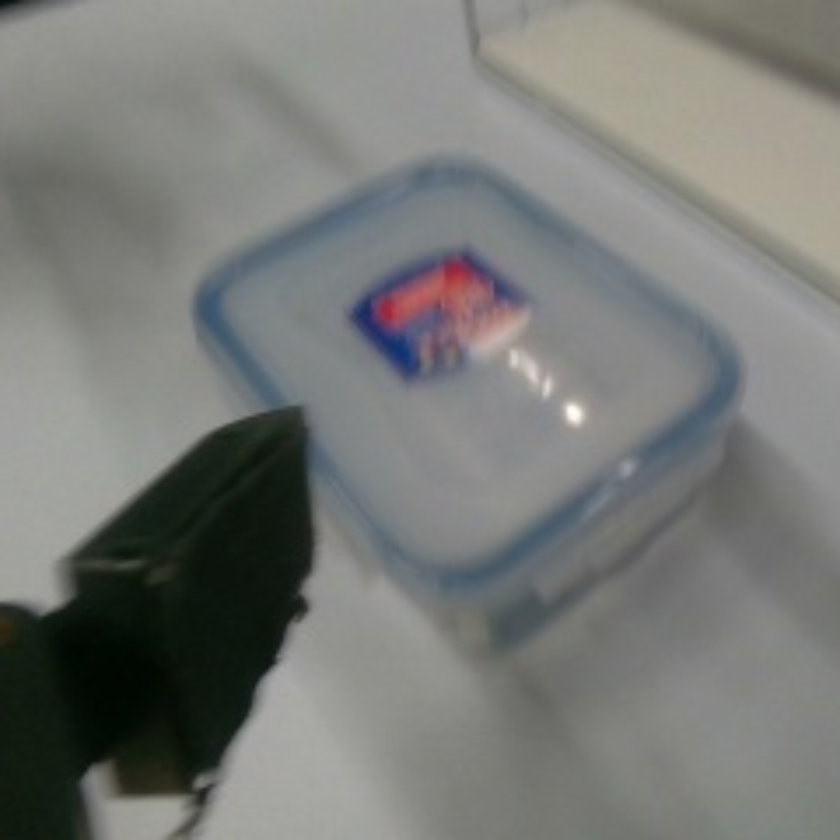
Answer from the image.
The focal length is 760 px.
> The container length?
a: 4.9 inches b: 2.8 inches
a
